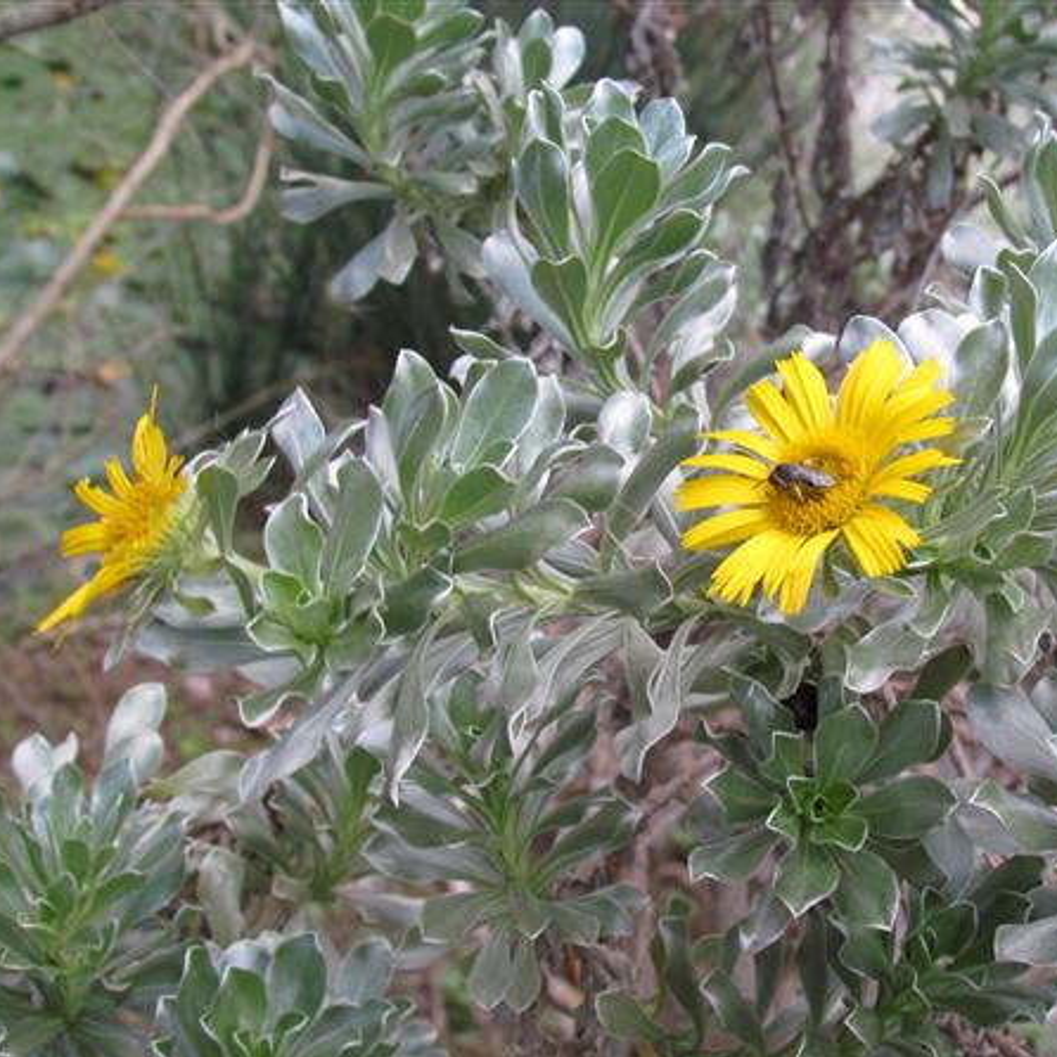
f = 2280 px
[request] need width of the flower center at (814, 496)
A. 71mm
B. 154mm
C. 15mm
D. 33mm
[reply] C
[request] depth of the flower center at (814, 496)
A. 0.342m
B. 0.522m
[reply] A
